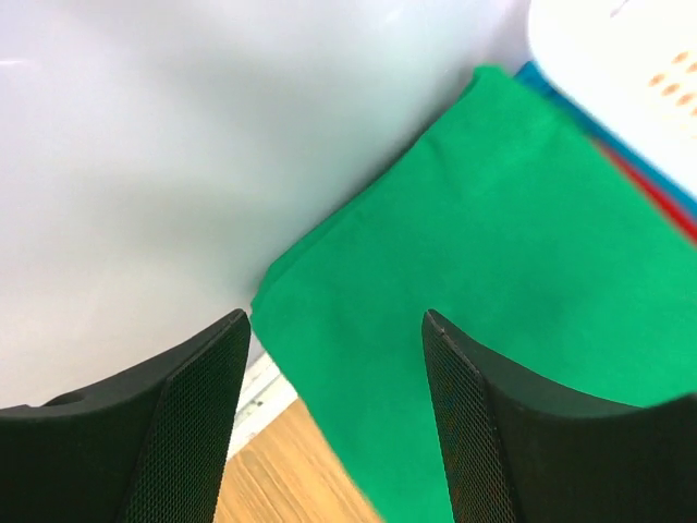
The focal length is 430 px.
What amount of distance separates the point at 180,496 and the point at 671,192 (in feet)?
0.784

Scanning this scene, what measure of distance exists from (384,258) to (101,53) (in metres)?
0.160

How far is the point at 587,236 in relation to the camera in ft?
0.674

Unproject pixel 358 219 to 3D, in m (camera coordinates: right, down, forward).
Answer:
(0.004, -0.026, 0.239)

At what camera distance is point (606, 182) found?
0.676ft

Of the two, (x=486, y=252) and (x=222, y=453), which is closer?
(x=222, y=453)

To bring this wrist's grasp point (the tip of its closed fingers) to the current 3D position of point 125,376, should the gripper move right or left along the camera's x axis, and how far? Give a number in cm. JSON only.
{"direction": "left", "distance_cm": 4.1}

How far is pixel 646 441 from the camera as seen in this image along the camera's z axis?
4.1 centimetres

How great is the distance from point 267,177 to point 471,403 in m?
0.131

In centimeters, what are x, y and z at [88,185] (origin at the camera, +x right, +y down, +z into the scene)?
(-8.0, -2.5, 12.9)

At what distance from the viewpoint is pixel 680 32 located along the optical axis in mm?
228

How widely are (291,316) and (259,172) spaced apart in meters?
0.100

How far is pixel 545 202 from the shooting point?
213 millimetres

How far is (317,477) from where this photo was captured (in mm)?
309

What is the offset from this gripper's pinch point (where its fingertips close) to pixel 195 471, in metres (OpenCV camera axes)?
(-0.030, 0.029, -0.050)

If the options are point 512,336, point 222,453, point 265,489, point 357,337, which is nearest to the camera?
point 222,453

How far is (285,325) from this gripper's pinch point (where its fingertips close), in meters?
0.109

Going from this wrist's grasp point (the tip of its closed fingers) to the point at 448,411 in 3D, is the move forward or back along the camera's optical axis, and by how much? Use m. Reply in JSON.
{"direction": "back", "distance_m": 0.037}

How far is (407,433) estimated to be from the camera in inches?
8.78

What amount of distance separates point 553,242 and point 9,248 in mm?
219

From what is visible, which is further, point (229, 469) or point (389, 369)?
point (229, 469)

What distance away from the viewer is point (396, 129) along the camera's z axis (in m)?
0.229

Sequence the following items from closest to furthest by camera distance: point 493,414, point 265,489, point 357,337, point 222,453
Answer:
point 493,414, point 222,453, point 357,337, point 265,489

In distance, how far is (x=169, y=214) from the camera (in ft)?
0.526

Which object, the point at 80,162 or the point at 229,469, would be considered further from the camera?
the point at 229,469

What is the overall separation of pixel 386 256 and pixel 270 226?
64 millimetres

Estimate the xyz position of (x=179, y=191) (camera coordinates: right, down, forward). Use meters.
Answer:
(-0.063, -0.028, 0.155)
